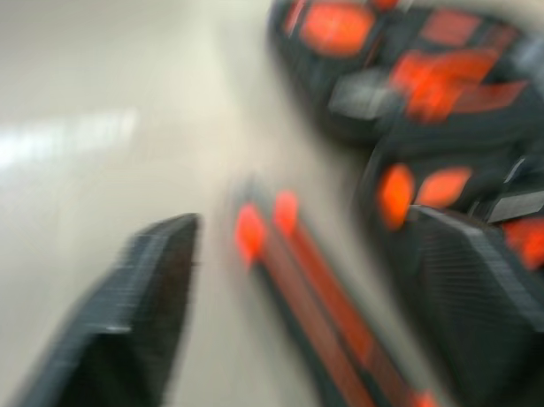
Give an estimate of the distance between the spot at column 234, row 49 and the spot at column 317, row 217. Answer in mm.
approximately 136mm
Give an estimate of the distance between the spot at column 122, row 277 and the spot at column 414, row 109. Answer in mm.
approximately 190mm
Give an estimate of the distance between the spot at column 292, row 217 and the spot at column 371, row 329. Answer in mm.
approximately 59mm
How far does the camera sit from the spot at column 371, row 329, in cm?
approximately 13.7cm
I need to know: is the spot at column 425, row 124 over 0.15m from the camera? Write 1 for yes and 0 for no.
1
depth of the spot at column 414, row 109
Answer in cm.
approximately 20.3cm
